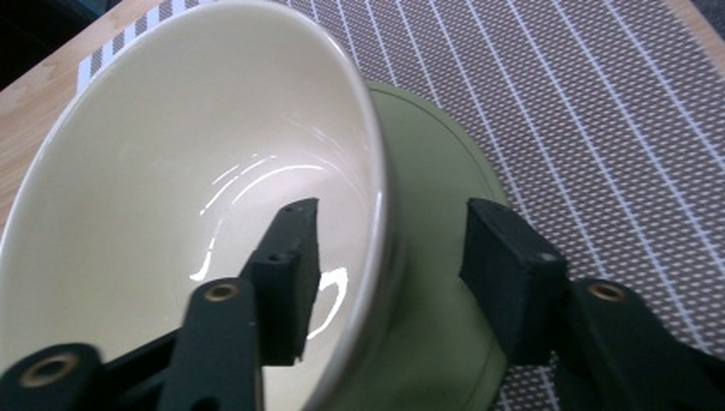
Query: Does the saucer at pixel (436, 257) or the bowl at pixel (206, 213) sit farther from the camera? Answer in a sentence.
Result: Comparing the bowl at pixel (206, 213) and the saucer at pixel (436, 257), the more distant object is the bowl.
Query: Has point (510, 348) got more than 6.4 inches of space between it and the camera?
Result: no
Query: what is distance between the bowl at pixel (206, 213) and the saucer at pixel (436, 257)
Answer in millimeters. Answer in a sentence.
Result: In the real scene, the bowl at pixel (206, 213) and the saucer at pixel (436, 257) are separated by 89 millimeters, point to point.
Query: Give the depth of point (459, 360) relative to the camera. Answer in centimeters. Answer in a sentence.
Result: From the viewpoint of this photo, point (459, 360) is 11.2 centimeters away.
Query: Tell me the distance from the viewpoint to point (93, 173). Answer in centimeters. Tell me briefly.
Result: Point (93, 173) has a depth from the camera of 13.1 centimeters.
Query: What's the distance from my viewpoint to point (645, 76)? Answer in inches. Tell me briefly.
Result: Point (645, 76) lies at roughly 4.6 inches from the camera.
